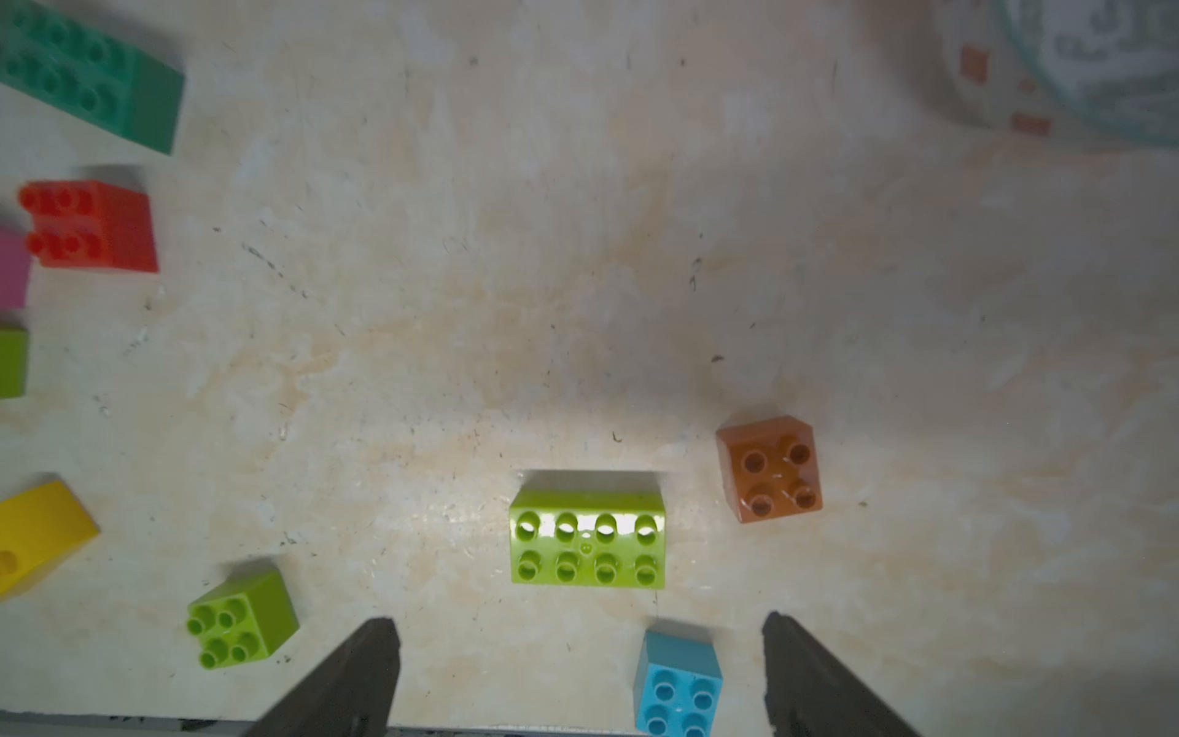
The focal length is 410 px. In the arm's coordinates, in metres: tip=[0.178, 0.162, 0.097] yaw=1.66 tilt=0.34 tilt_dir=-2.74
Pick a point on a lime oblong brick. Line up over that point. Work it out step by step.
Lime oblong brick: at (587, 538)
Going straight down, the gripper lands at: (604, 492)
Offset right in the picture ≈ -0.006 m
Offset up in the picture ≈ -0.016 m
Picture right, in the arm's axes = (cos(yaw), sin(yaw)) = (cos(1.66), sin(1.66)) = (-0.089, 0.996)
Picture up, in the arm's axes = (-sin(yaw), cos(yaw)) = (-0.996, -0.089)
Move = offset right × picture right + offset up × picture up = -0.006 × (-0.089, 0.996) + (-0.016) × (-0.996, -0.089) = (0.016, -0.005) m
Goal = tip + move = (0.178, 0.162) + (0.016, -0.005) = (0.194, 0.157) m
Distance to move = √(0.016² + (-0.005)²) = 0.017 m
Lined up before the move (within 0.02 m)? 0.017 < 0.02, so yes
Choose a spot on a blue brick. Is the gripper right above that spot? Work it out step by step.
Blue brick: at (677, 679)
Going straight down, the gripper lands at: (604, 492)
Offset right in the picture ≈ 0.033 m
Offset up in the picture ≈ -0.072 m
Picture right, in the arm's axes = (cos(yaw), sin(yaw)) = (cos(1.66), sin(1.66)) = (-0.089, 0.996)
Picture up, in the arm's axes = (-sin(yaw), cos(yaw)) = (-0.996, -0.089)
Move = offset right × picture right + offset up × picture up = 0.033 × (-0.089, 0.996) + (-0.072) × (-0.996, -0.089) = (0.069, 0.039) m
Goal = tip + move = (0.178, 0.162) + (0.069, 0.039) = (0.247, 0.201) m
Distance to move = √(0.069² + 0.039²) = 0.079 m
Lined up (within 0.02 m)? 0.079 ≥ 0.02, so no
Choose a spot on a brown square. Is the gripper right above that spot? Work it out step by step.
Brown square: at (767, 451)
Going straight down, the gripper lands at: (604, 492)
Offset right in the picture ≈ 0.061 m
Offset up in the picture ≈ 0.021 m
Picture right, in the arm's axes = (cos(yaw), sin(yaw)) = (cos(1.66), sin(1.66)) = (-0.089, 0.996)
Picture up, in the arm's axes = (-sin(yaw), cos(yaw)) = (-0.996, -0.089)
Move = offset right × picture right + offset up × picture up = 0.061 × (-0.089, 0.996) + 0.021 × (-0.996, -0.089) = (-0.026, 0.059) m
Goal = tip + move = (0.178, 0.162) + (-0.026, 0.059) = (0.152, 0.221) m
Distance to move = √((-0.026)² + 0.059²) = 0.064 m
Lined up (within 0.02 m)? 0.064 ≥ 0.02, so no
